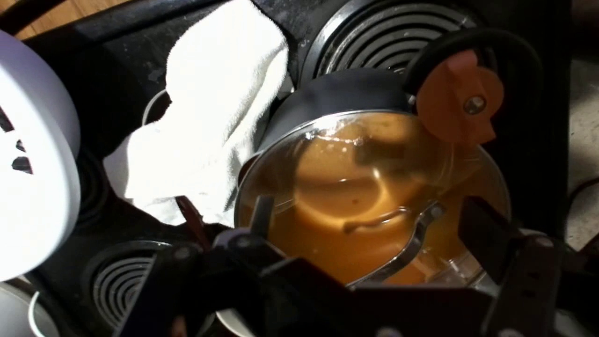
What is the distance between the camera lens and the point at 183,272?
9.9cm

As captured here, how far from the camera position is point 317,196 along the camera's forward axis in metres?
0.310

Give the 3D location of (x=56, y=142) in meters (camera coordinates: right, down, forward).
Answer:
(-0.196, -0.022, 0.276)

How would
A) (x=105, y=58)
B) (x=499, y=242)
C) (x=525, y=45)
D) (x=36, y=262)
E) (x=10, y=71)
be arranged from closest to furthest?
(x=499, y=242)
(x=525, y=45)
(x=10, y=71)
(x=36, y=262)
(x=105, y=58)

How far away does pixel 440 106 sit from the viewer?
0.709ft

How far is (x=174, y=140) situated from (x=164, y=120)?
0.023 m

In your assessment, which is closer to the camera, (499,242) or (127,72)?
(499,242)

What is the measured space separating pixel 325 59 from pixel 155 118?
193mm

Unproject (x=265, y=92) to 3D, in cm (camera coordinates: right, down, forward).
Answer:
(-3.5, -7.6, 33.6)

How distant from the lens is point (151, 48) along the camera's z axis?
1.209 feet

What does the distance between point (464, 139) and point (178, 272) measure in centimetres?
19.5

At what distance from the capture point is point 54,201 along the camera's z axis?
0.292 m

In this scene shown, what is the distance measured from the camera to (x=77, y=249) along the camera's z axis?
0.493m

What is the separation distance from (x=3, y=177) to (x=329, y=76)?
0.399 m

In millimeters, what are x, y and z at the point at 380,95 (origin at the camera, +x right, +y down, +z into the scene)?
(59, -55, 257)

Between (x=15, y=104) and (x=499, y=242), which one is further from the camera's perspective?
(x=15, y=104)

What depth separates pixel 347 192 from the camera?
0.308 metres

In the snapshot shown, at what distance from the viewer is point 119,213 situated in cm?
46.3

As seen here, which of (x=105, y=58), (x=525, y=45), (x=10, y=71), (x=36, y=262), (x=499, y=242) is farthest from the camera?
(x=105, y=58)

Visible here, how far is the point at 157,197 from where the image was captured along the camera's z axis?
368 millimetres

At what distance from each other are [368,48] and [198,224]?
28.5 cm

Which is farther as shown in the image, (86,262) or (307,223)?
(86,262)

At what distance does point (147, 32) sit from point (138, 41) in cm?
1.5
